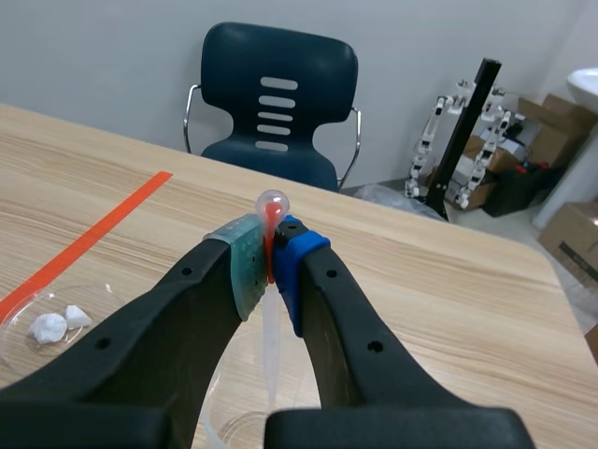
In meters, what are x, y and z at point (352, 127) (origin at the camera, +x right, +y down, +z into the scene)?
(0.199, -0.397, 1.535)

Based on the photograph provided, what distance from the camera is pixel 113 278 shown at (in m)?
0.356

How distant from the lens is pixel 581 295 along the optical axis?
1.787m

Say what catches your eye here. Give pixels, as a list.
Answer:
- dropper (272, 200)

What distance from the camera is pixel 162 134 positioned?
1.257 meters

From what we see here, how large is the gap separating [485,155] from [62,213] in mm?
1901

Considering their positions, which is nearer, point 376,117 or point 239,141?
point 239,141

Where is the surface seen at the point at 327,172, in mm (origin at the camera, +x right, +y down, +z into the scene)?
(74, -165, 1217)

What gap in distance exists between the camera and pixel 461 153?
1797 mm

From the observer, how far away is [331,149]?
5.201 feet

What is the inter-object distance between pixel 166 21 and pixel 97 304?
0.996 metres

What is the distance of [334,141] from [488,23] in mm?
792

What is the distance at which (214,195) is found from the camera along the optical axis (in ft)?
1.609

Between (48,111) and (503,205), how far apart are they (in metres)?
2.158

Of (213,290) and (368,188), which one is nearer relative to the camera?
(213,290)

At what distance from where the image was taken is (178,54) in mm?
1114

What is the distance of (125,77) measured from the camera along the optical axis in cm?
110.5
